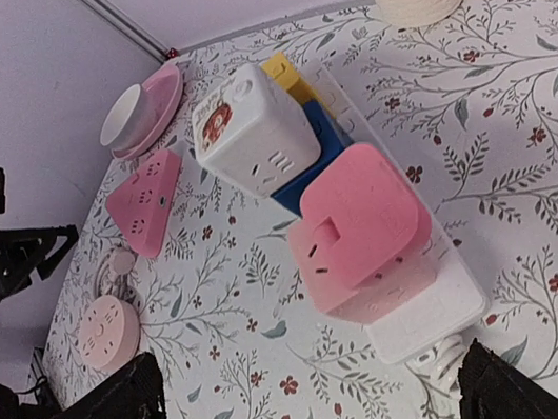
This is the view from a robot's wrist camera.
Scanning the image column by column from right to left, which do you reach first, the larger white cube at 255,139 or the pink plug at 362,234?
The pink plug

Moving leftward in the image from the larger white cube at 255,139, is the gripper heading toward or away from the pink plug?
Away from

